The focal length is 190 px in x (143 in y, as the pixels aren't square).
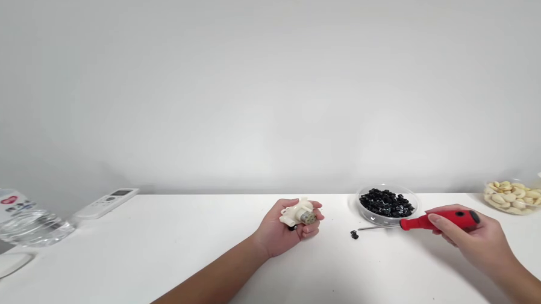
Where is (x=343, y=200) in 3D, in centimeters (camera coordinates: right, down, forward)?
(18.5, 16.7, 44.8)

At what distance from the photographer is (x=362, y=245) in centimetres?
31.1

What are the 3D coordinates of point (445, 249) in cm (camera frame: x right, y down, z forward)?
(31.7, 24.3, 25.7)

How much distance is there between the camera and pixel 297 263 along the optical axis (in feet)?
1.020

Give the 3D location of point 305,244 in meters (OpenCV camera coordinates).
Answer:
(0.064, 0.238, 0.342)

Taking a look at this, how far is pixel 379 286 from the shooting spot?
0.237 m

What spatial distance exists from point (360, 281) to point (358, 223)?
14.0cm

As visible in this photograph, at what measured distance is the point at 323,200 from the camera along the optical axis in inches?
18.32

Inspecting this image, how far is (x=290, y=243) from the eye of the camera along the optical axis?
34.2cm

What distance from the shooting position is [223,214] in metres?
0.504

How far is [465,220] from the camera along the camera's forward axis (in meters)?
0.193

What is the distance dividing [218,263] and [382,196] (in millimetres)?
351

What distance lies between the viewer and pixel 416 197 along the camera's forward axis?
0.335 m

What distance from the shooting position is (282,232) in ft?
1.095
